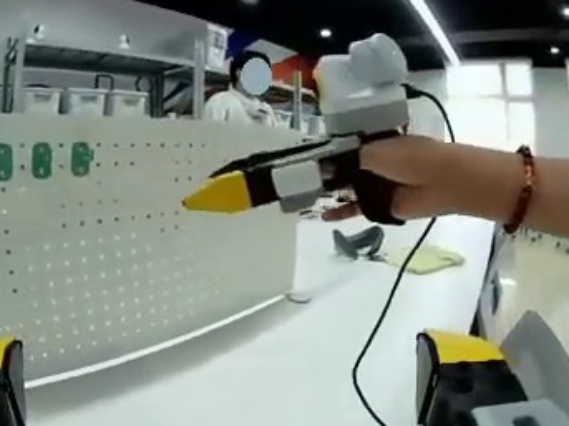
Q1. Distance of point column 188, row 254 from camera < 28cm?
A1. no

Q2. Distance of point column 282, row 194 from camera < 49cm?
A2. yes

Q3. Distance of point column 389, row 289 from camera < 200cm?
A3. yes

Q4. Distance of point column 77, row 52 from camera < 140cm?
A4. no

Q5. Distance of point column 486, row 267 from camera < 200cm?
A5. yes

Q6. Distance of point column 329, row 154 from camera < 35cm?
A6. yes

